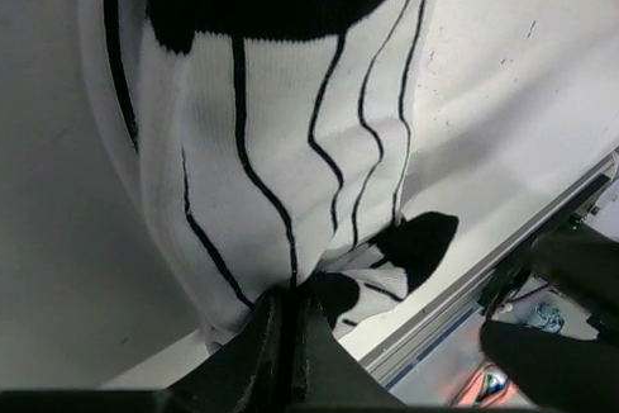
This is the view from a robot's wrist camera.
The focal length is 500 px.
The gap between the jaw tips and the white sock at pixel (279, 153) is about 62 millimeters.
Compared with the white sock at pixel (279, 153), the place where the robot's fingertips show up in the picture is lower.
